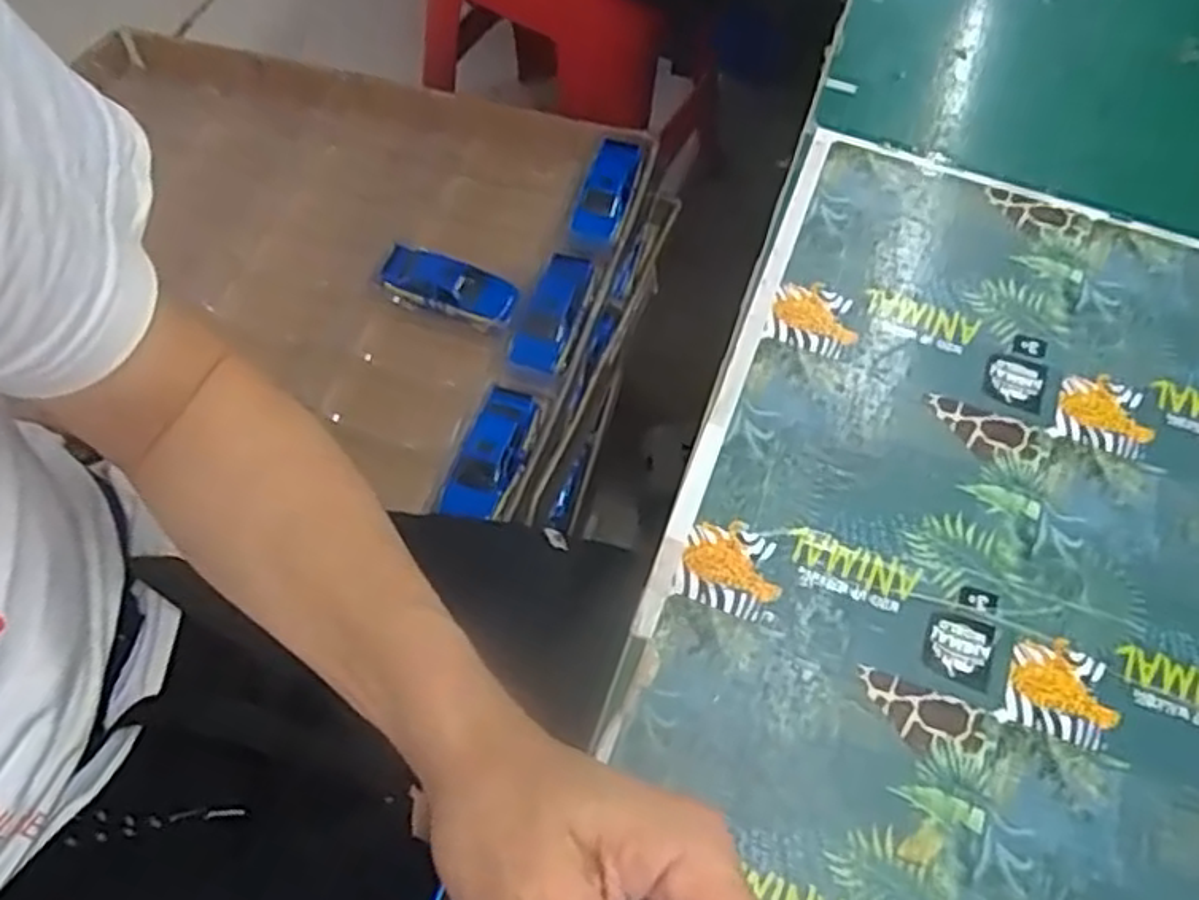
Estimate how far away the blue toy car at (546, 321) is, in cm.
83.1
